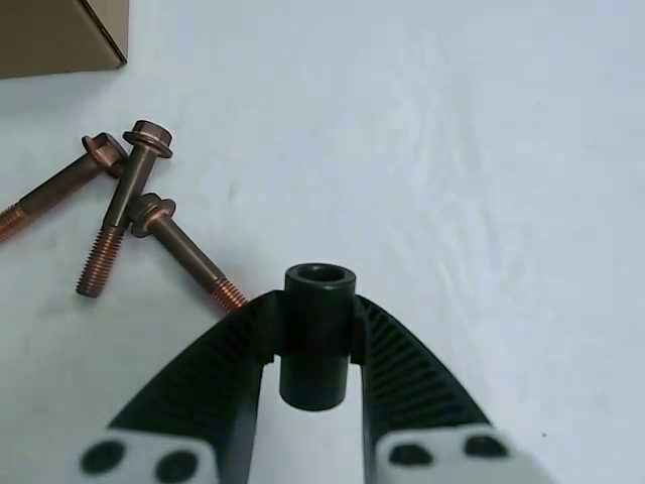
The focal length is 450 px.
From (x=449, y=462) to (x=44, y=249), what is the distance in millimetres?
186

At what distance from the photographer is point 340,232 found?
0.19 meters

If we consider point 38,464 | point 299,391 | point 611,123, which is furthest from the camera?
point 611,123

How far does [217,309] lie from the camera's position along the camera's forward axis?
0.18m

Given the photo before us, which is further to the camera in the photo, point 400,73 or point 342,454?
point 400,73

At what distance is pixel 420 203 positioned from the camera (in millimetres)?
196

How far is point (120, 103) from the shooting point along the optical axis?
0.21m

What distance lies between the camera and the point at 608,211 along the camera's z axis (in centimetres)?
19.4

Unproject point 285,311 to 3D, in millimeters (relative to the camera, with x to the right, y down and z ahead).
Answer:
(-13, 20, 130)

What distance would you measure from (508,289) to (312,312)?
98 millimetres

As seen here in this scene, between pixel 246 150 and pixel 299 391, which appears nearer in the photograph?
pixel 299 391

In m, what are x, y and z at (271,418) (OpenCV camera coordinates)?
(-0.023, 0.068, 0.174)

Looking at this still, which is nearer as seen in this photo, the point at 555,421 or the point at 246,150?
the point at 555,421

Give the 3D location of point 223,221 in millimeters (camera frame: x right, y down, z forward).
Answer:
(-47, -9, 194)

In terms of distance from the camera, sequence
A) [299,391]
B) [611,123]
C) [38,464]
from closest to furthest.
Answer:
[299,391] < [38,464] < [611,123]

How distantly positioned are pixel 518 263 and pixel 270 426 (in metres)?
0.12

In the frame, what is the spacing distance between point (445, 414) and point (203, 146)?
160mm

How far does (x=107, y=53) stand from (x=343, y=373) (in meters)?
0.17

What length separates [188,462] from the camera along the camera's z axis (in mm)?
73

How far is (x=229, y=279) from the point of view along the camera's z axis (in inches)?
7.38

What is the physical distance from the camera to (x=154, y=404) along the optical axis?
0.09 m

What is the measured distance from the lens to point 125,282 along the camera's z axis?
0.617ft
